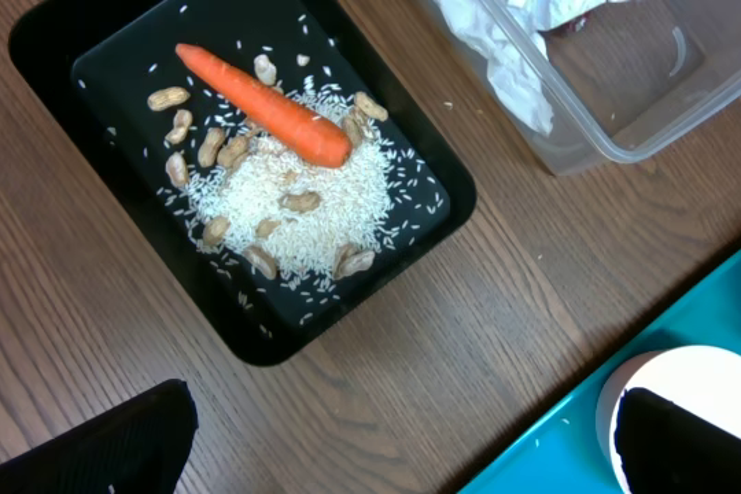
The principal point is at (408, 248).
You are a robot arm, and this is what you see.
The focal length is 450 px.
Compute the offset of the carrot from the fingertips (where they meet when closed) in the camera frame, x right, y down, z forward, in centimeters.
Answer: (-6.1, -10.6, 19.2)
